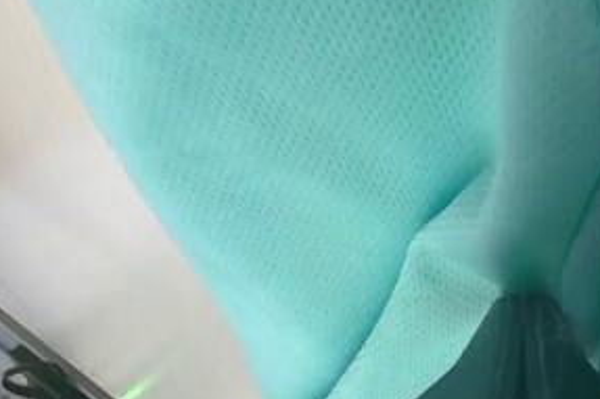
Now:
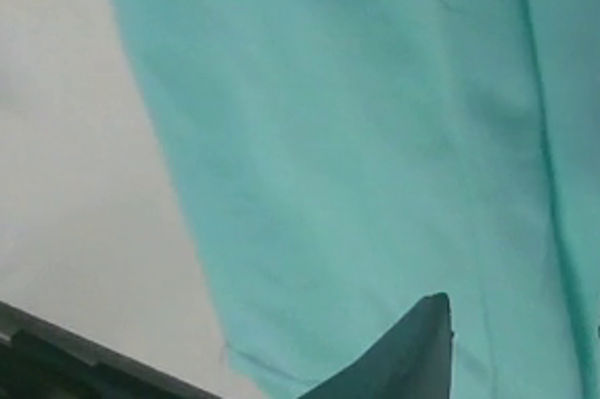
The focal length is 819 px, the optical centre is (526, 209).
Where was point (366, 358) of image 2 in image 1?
on the gripper
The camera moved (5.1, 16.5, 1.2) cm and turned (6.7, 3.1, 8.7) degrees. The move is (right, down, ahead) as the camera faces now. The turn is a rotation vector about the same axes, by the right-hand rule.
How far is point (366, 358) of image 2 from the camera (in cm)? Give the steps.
Same point in image 1: it moves with the camera, so can't triangulate
Estimated depth ≈ 11.0 cm
